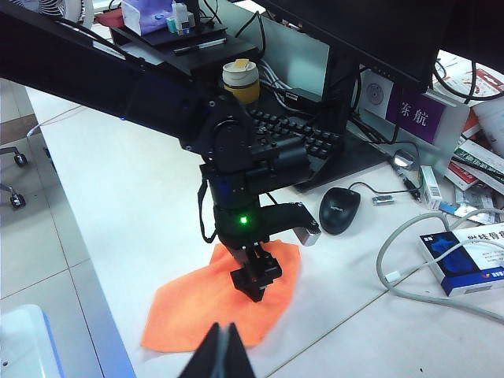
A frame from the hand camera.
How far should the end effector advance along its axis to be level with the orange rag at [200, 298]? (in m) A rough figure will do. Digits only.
0.29
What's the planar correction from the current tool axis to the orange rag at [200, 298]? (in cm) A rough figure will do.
8 to the left, then 32 down
